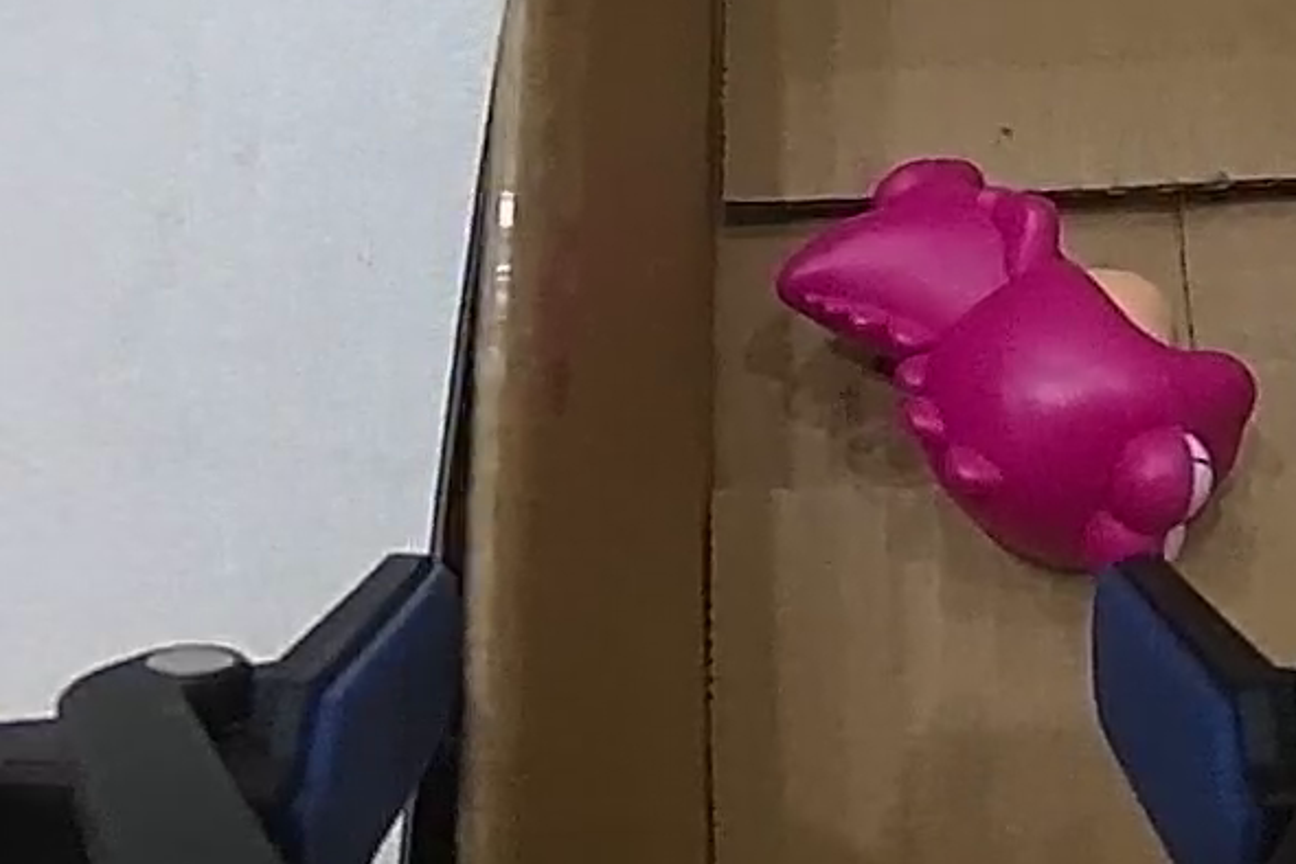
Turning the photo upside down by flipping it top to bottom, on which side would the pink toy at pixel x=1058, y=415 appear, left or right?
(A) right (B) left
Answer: A
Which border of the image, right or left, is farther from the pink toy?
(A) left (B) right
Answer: A
